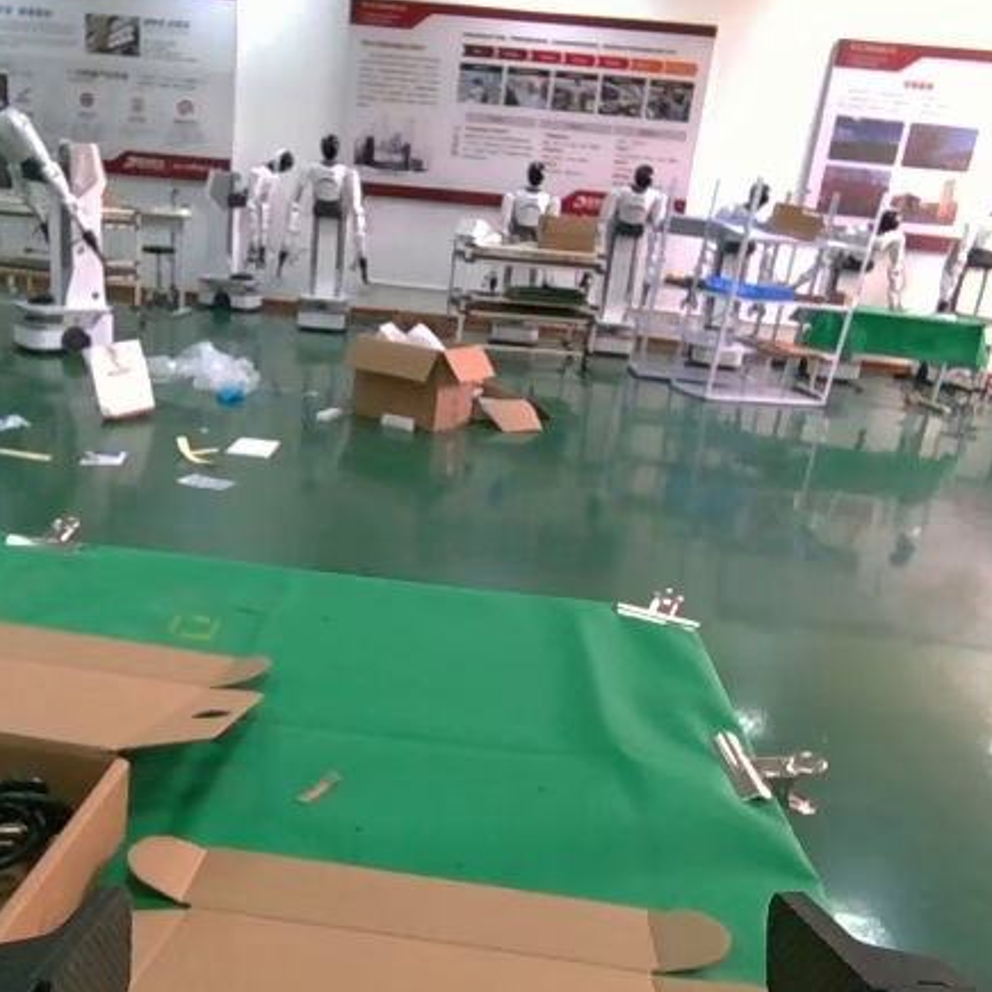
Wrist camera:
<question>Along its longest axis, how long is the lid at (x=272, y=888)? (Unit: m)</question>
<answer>0.308 metres.</answer>
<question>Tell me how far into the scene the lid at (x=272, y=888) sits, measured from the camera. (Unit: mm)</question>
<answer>465 millimetres.</answer>
